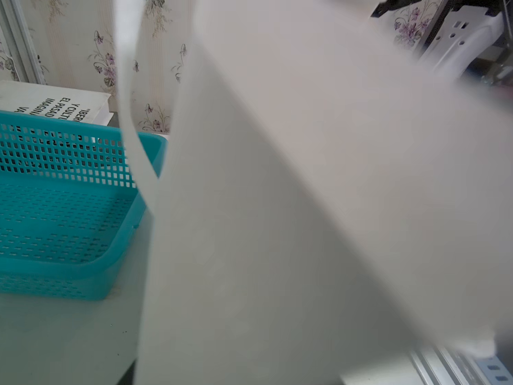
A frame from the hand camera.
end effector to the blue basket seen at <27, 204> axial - 26.7 cm
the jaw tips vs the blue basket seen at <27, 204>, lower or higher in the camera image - lower
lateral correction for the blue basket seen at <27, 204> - left
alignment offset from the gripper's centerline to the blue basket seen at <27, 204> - left by 32.9 cm, then down by 8.2 cm
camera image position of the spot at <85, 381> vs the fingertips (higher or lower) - lower
